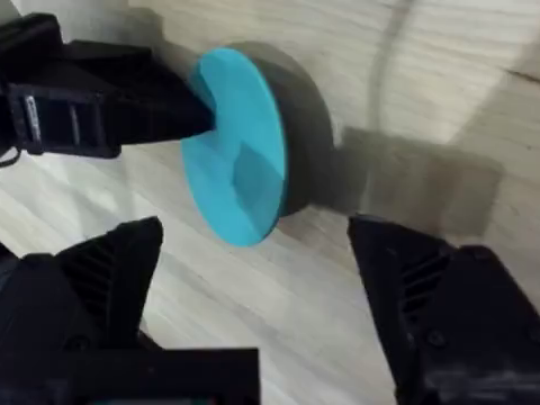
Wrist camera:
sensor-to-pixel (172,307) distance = 409 millimetres
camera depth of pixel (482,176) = 192 millimetres
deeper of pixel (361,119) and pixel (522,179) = Pixel (361,119)
